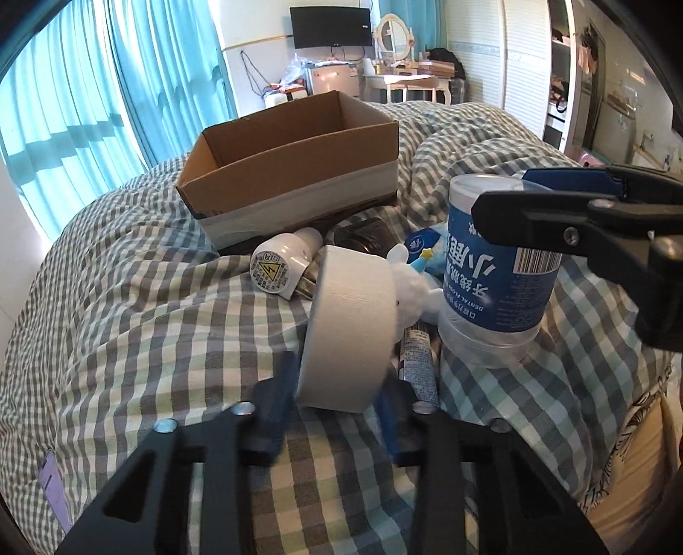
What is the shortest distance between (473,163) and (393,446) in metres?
0.305

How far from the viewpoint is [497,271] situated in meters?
0.088

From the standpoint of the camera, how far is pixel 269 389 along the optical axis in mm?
89

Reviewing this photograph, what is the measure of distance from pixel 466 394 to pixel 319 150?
0.221 meters

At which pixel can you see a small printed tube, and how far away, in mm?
(421, 361), 168 mm

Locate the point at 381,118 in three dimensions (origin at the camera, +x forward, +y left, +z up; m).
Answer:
(0.235, -0.054, 0.188)

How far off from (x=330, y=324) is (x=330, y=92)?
0.380m

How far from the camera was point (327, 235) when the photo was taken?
27.9 cm

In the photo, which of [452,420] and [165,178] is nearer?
[452,420]

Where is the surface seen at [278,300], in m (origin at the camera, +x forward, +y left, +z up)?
(0.195, 0.039, -0.006)

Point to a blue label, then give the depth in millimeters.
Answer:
[497,273], 88 millimeters

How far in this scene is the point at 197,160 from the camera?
10.26 inches

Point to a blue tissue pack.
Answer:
[421, 247]

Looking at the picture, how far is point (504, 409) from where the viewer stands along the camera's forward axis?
0.321 ft

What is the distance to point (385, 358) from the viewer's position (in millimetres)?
92

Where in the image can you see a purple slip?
(53, 490)

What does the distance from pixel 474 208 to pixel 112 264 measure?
309 mm

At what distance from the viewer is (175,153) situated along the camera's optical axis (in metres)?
1.774

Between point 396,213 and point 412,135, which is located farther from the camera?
point 412,135

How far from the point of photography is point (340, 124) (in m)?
0.355

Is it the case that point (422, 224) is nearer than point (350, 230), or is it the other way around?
point (350, 230)

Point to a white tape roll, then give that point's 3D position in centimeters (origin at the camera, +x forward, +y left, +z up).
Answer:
(348, 326), at (9.2, -0.6, -1.2)

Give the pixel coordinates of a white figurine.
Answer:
(412, 286)
